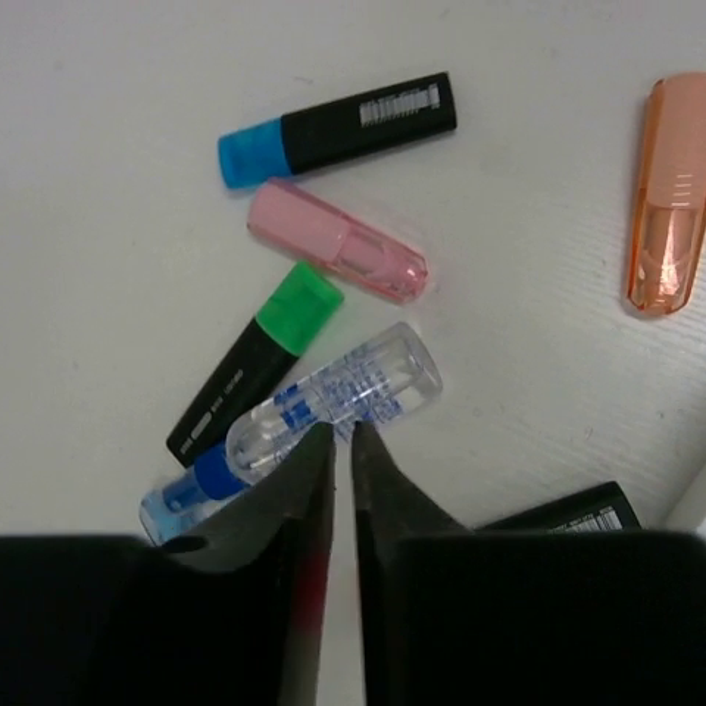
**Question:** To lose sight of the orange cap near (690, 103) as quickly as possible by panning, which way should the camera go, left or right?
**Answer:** left

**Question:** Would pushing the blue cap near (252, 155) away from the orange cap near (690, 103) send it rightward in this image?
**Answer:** no

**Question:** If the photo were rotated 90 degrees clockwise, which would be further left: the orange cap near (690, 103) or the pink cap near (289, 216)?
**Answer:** the pink cap

